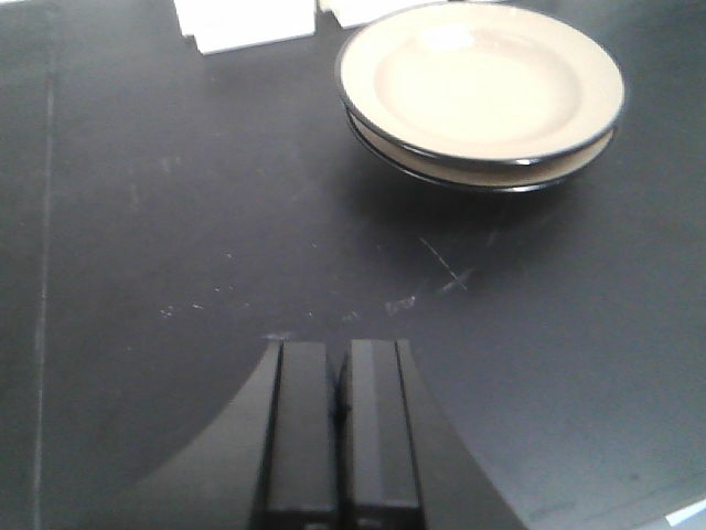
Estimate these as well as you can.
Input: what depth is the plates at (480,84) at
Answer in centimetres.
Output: 47.5 cm.
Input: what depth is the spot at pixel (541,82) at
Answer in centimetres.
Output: 46.9 cm.
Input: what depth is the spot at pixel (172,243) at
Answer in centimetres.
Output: 43.2 cm.
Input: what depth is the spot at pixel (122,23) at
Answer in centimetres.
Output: 67.5 cm.
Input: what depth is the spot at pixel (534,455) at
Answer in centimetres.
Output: 31.6 cm.
